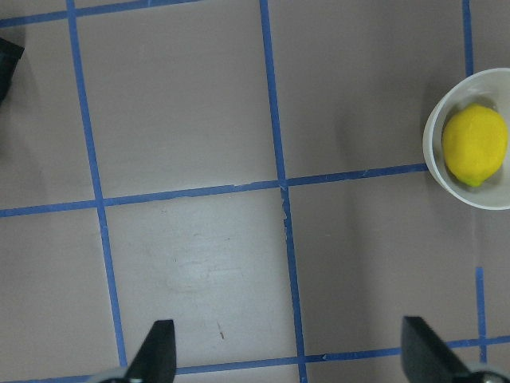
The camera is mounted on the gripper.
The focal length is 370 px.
Advance the TCP 6 inches along its approach direction: would it remain short of the bowl near [486, 88]? True or false?
True.
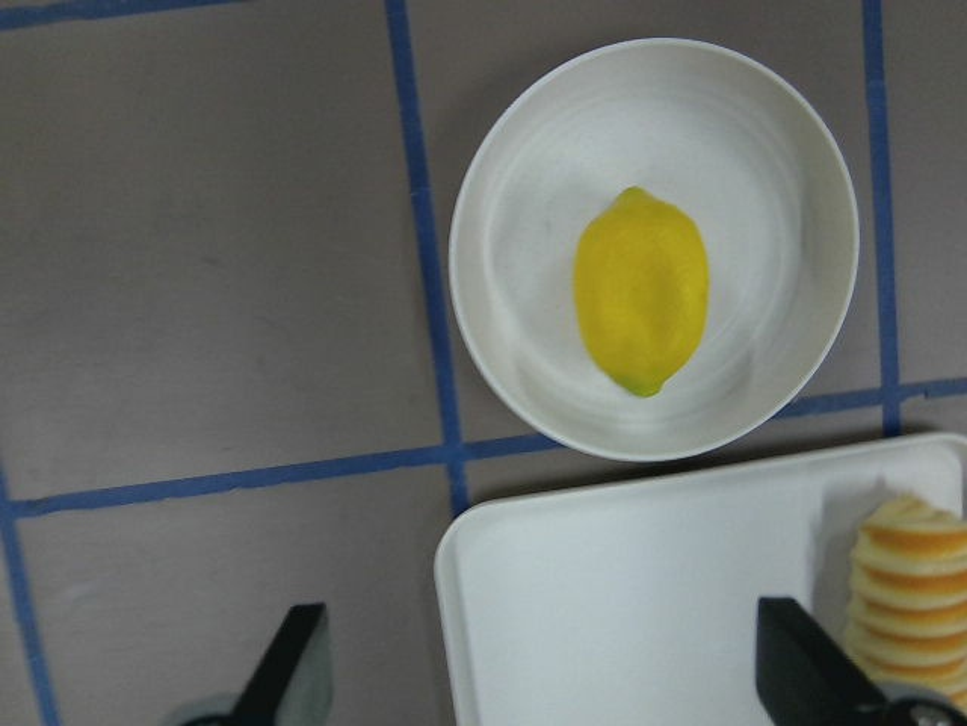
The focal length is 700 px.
Advance the TCP 10 inches along its approach direction: would it remain short of the bowl near [689, 121]? True or false?
False.
